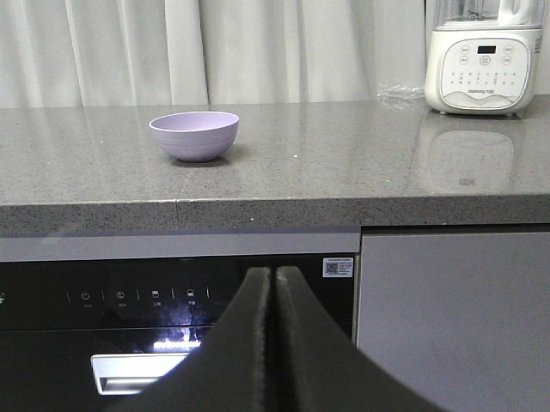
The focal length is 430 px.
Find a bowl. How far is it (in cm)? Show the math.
Pixel: (192, 136)
Edges: (155, 136), (235, 136)
Size in pixels = 235 - 155 = 80 px
Physical size ≈ 11.3 cm
Depth = focal length * physical size / size in pixels = 430 * 11.3 / 80 = 60.7 cm
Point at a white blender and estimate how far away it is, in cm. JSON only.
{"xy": [485, 40], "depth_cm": 79.3}
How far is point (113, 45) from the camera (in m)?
1.074
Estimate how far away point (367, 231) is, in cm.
54.6
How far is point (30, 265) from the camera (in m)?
0.564
